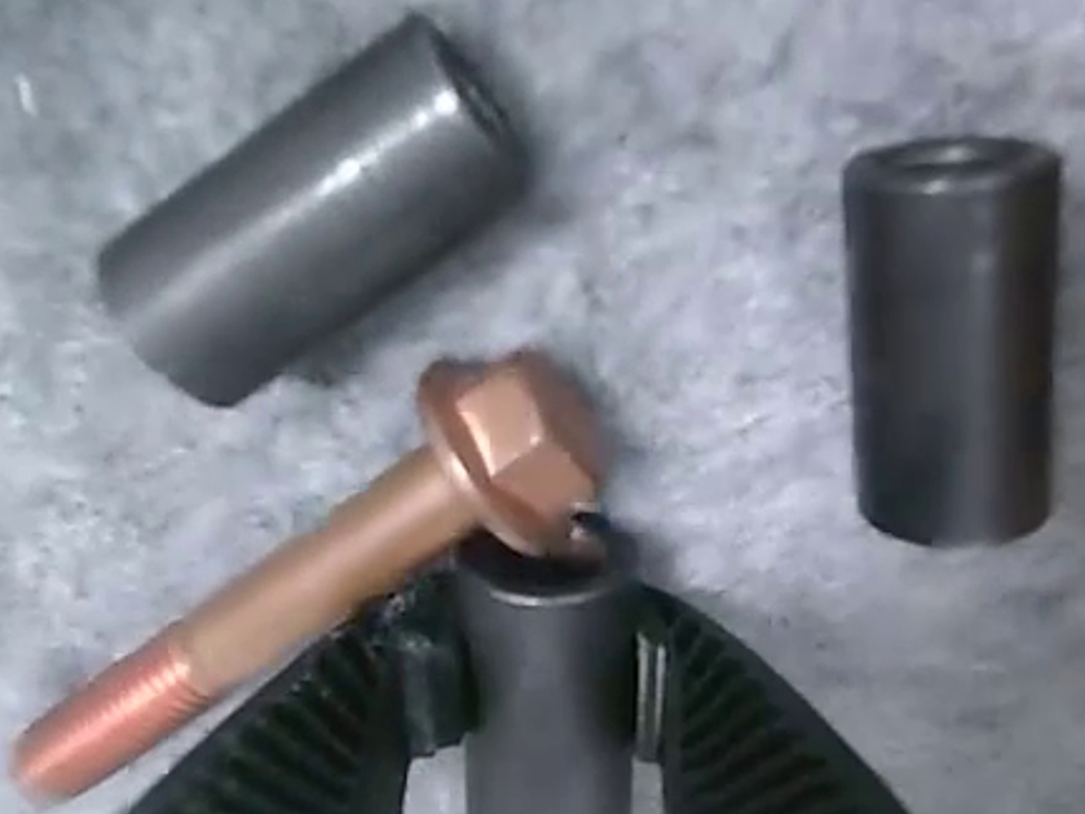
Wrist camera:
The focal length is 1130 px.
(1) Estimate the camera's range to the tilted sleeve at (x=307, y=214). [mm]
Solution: 89
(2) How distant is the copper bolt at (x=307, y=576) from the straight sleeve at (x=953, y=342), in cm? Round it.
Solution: 6
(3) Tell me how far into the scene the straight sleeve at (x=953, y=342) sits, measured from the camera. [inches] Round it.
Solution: 4
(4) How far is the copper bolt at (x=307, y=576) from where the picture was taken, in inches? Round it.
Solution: 4
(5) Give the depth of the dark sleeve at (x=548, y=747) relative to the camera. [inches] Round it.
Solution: 4
